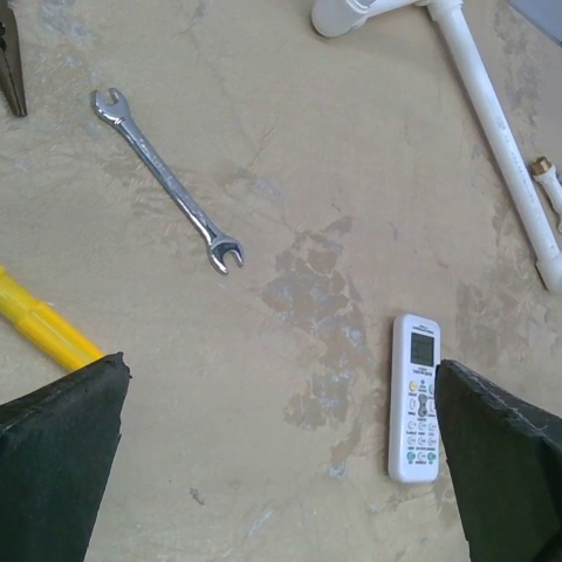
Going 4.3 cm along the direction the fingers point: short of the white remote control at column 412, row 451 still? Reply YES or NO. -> YES
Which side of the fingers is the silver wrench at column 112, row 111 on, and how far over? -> Something like 10.8 cm left.
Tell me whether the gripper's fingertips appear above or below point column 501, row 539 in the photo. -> The gripper's fingertips appear above point column 501, row 539 in the photo.
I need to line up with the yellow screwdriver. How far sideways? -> 12.4 cm left, approximately.
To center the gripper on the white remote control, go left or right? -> Looks like right.
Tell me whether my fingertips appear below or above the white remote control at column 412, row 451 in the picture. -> The fingertips appear above the white remote control at column 412, row 451 in the picture.
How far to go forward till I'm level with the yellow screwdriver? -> Looks like 6.9 cm.
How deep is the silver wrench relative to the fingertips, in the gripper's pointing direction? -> Roughly 19.6 cm ahead of the tips.
